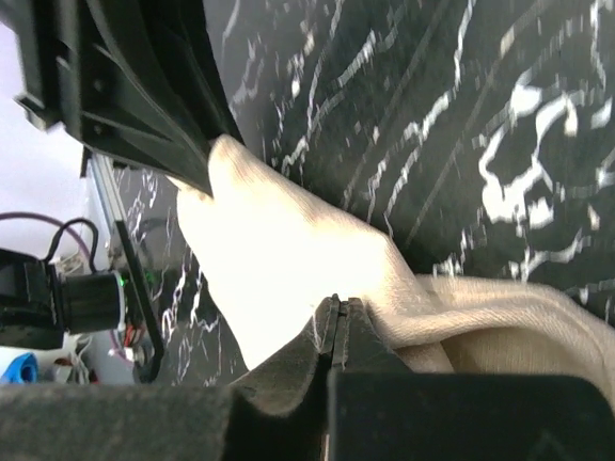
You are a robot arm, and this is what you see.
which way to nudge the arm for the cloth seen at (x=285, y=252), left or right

Left.

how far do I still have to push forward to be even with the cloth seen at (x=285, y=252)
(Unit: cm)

Approximately 4.1 centimeters.

